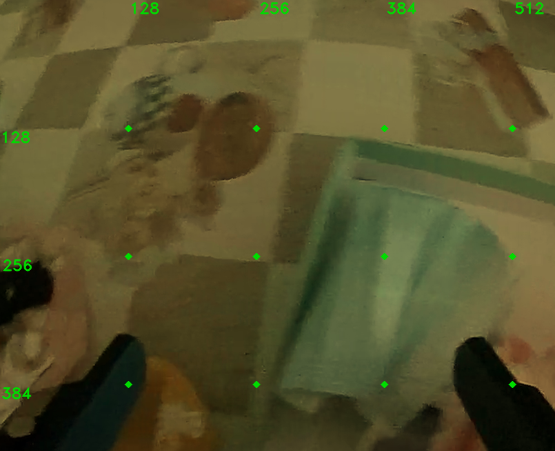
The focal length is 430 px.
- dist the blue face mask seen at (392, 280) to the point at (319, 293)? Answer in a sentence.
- The 3D distance between the blue face mask seen at (392, 280) and the point at (319, 293) comes to 26mm.
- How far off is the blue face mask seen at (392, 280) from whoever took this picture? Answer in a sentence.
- The distance between the lens and the blue face mask seen at (392, 280) is 143mm.
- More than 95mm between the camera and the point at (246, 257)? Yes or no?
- Yes
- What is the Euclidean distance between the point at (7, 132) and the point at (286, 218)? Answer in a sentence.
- Between the point at (7, 132) and the point at (286, 218), the distance is 201mm.
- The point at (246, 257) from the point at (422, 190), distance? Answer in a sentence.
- The Euclidean distance from the point at (246, 257) to the point at (422, 190) measures 82mm.
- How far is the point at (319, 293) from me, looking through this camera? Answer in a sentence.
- Seen from the camera, the point at (319, 293) lies at a depth of 147mm.
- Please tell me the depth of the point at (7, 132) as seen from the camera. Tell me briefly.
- The camera is separated from the point at (7, 132) by 237mm.
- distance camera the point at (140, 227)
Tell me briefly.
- The point at (140, 227) appears at a camera distance of 198mm.
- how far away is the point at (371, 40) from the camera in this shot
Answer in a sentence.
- Seen from the camera, the point at (371, 40) lies at a depth of 229mm.
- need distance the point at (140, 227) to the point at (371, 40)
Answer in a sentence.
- The vector from the point at (140, 227) to the point at (371, 40) has a length of 166mm.
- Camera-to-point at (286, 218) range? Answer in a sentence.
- From where the picture was taken, the point at (286, 218) is about 191mm away.
